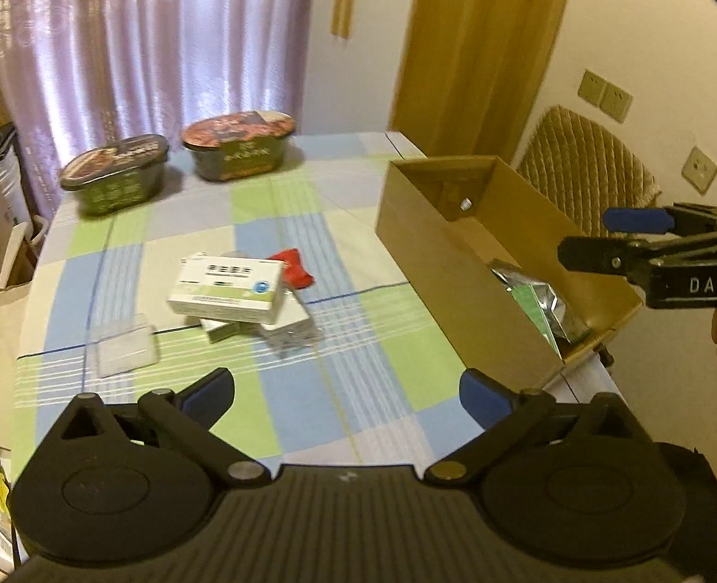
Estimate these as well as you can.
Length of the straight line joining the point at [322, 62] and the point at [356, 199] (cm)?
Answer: 82.8 cm.
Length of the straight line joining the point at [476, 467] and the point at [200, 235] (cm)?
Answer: 49.2 cm.
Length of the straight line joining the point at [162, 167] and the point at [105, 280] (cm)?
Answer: 21.7 cm.
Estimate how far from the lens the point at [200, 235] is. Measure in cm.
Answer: 46.5 cm.
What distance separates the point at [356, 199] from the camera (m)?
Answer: 0.578 m.
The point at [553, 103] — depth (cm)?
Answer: 80.6 cm.
